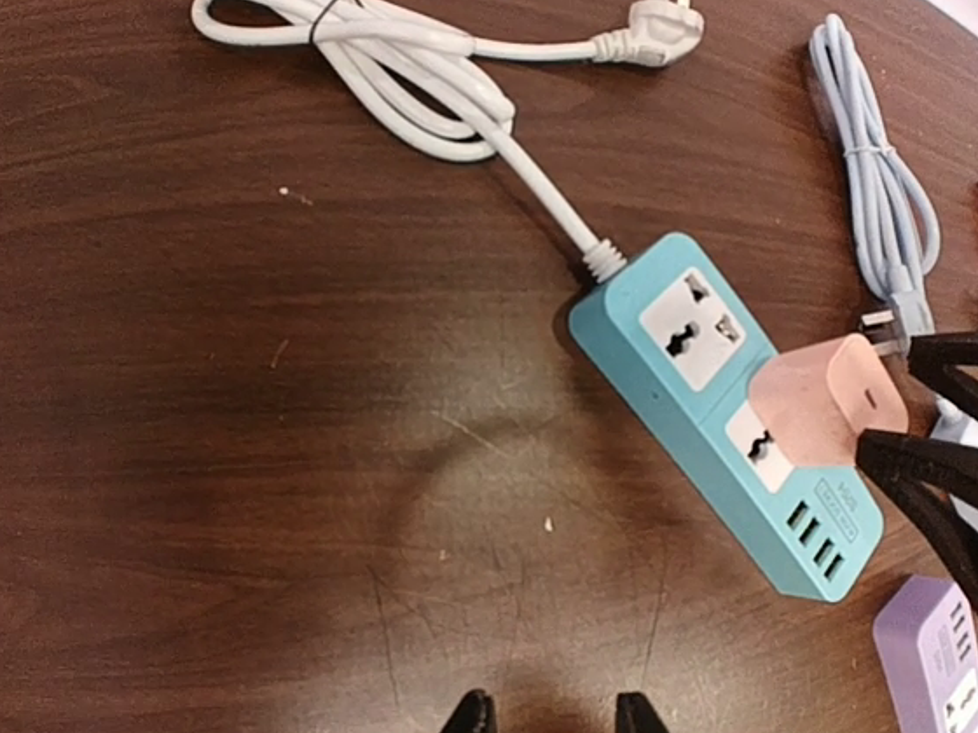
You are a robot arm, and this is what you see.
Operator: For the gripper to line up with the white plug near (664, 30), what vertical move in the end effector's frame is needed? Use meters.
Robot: Up by 0.152 m.
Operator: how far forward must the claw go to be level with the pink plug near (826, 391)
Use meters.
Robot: 0.093 m.
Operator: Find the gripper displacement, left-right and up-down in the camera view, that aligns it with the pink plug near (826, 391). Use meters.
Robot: Right by 0.083 m; up by 0.024 m.
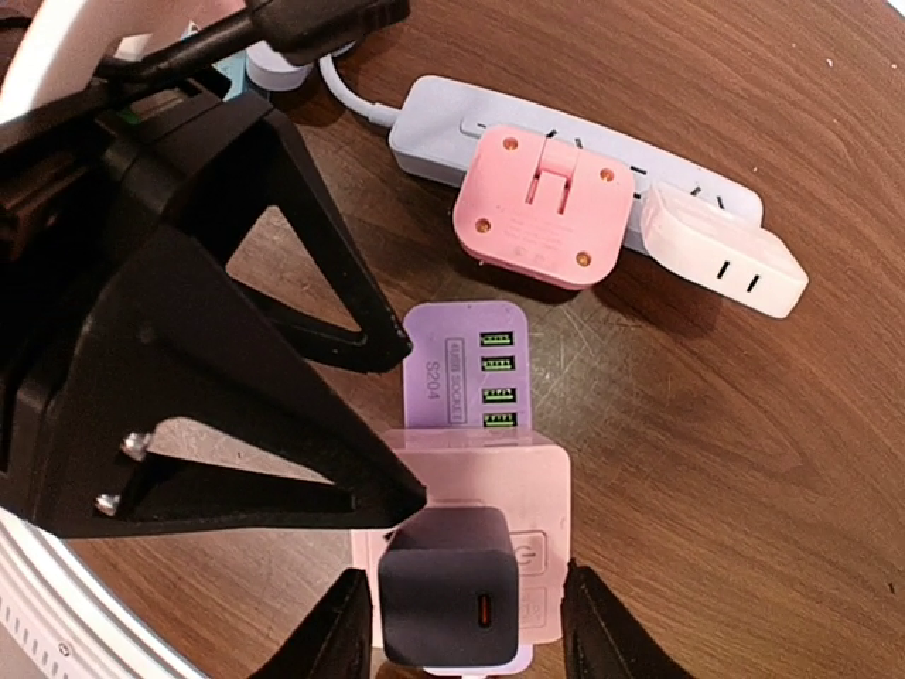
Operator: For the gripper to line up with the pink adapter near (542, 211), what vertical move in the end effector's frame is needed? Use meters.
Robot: Up by 0.060 m.
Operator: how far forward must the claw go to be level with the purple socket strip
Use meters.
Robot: 0.099 m.
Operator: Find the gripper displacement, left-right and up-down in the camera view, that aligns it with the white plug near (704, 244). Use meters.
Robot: Right by 0.077 m; up by 0.058 m.
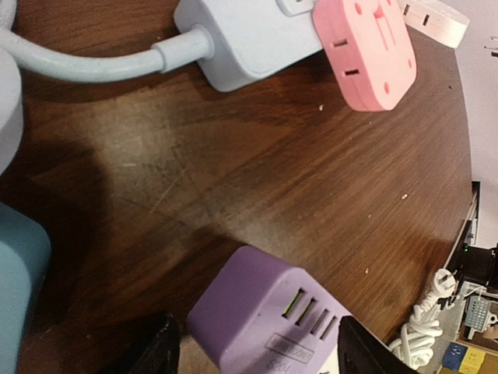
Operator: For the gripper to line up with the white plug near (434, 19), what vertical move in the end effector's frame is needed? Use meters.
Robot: Up by 0.133 m.
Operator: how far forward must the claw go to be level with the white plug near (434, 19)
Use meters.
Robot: 0.065 m.
